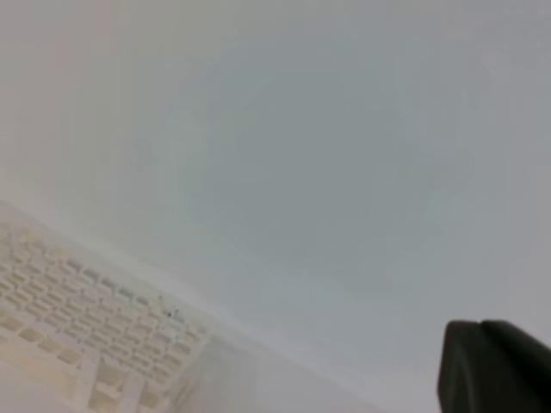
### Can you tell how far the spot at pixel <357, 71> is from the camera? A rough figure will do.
0.37 m

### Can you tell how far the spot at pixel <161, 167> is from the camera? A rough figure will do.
0.48 m

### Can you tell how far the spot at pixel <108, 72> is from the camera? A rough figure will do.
0.46 m

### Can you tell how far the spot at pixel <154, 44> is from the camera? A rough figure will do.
0.42 m

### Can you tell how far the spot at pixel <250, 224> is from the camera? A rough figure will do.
0.47 m

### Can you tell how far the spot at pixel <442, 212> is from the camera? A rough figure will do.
0.40 m

